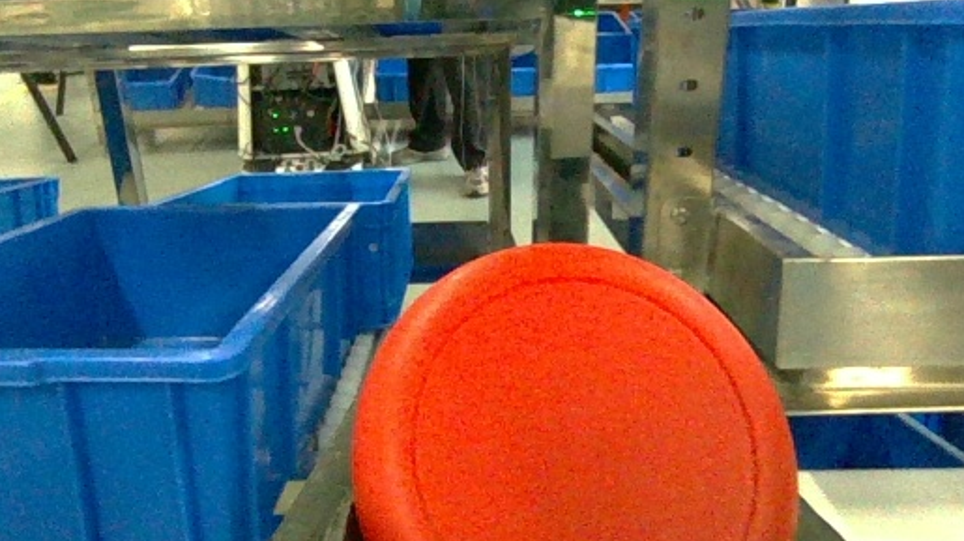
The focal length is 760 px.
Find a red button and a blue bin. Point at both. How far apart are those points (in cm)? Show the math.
Red button: pixel (573, 442), depth ≈ 6.5 cm
Blue bin: pixel (75, 380), depth ≈ 42.6 cm
Difference across the image ≈ 23.4 cm
Depth difference = 42.6 − 6.5 = 36.1 cm
Straight-line distance = √(difference across the image² + depth difference²) = √(23.4² + 36.1²) = 43.0 cm
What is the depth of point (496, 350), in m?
0.067
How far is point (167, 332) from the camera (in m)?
0.937
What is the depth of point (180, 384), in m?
0.436
